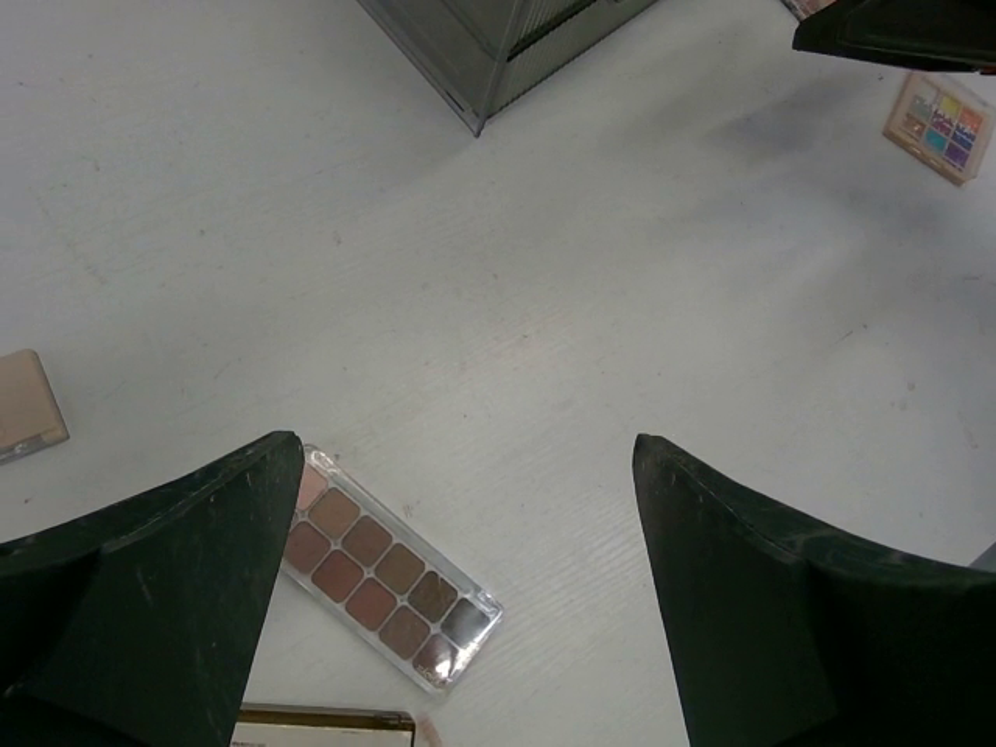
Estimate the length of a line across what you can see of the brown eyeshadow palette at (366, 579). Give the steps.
Physical size: about 5.2 cm
Endpoints: (335, 616), (409, 530)
Size in pixels = sqrt((409 - 335)^2 + (616 - 530)^2) = 113 px
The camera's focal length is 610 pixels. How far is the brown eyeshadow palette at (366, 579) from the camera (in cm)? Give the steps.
Depth = focal length * physical size / size in pixels = 610 * 5.2 / 113 = 28.1 cm
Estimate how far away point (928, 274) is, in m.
0.415
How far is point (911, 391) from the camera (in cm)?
38.9
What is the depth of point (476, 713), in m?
0.294
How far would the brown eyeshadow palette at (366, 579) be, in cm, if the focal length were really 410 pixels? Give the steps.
Depth = focal length * physical size / size in pixels = 410 * 5.2 / 113 = 18.9 cm
